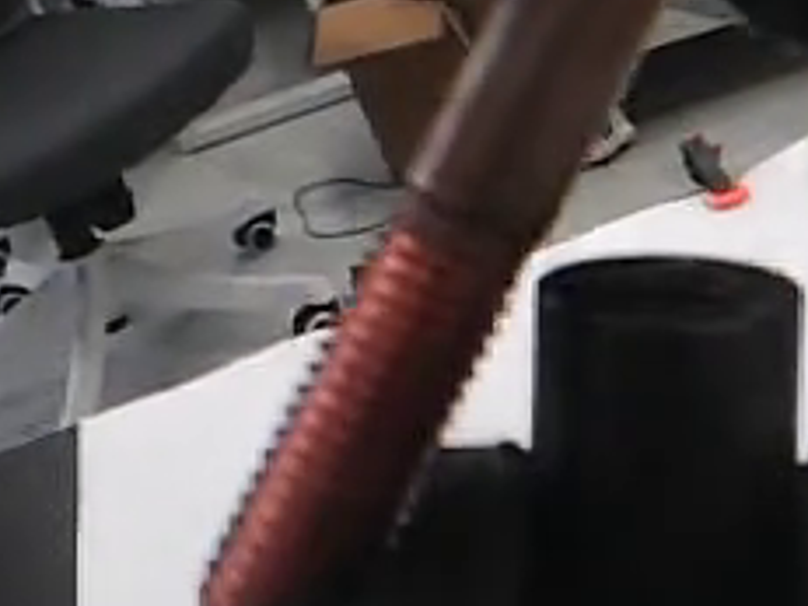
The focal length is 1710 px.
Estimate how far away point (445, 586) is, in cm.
10.1
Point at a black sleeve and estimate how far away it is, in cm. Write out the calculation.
Location: (669, 502)
Endpoints: (536, 546), (795, 546)
Size in pixels = 795 - 536 = 259 px
Real size ~ 1.7 cm
Distance = focal length * real size / size in pixels = 1710 * 1.7 / 259 = 11.2 cm
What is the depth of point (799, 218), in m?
0.736
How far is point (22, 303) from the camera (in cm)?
237.5
